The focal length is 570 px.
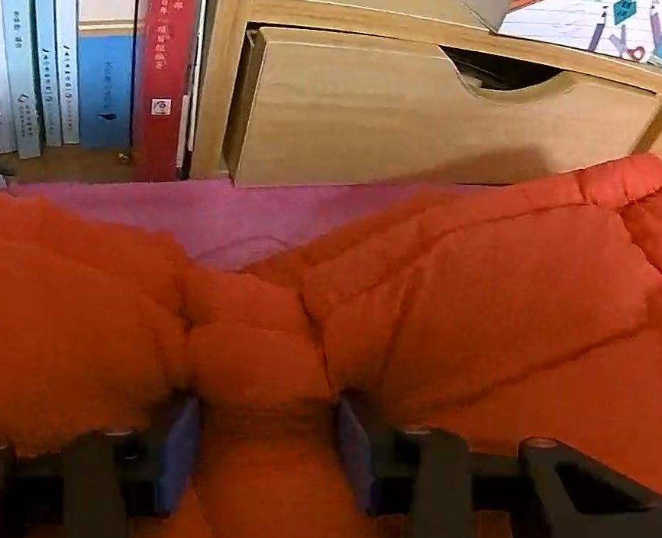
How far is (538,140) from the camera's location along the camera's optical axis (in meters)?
0.260

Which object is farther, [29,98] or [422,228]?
[29,98]

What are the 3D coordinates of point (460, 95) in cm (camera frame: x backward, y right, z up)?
(-22.1, 5.3, 7.0)

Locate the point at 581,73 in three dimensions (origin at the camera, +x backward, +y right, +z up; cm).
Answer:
(-24.0, 12.0, 9.1)

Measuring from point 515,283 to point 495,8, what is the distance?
122mm

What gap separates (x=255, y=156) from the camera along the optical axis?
213 mm

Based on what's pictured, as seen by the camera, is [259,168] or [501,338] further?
[259,168]

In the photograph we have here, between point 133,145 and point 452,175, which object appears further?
point 452,175

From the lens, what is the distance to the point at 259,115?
0.198 m

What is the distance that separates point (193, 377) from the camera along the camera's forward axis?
14.2 centimetres

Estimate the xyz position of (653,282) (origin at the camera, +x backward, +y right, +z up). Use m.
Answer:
(-0.138, 0.088, -0.003)

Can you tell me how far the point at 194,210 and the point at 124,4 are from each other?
0.084 meters

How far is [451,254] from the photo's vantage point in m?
0.152

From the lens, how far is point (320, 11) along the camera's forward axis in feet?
0.609

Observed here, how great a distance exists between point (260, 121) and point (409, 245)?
77 millimetres

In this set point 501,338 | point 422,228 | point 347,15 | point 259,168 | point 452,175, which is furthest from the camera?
point 452,175

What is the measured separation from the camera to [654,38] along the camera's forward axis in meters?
0.239

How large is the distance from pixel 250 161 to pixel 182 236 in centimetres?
3.9

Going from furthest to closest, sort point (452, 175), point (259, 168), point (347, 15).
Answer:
point (452, 175) → point (259, 168) → point (347, 15)

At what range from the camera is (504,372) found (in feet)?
0.435

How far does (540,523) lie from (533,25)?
0.196 metres

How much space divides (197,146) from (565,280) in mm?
142

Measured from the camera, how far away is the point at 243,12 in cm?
17.4
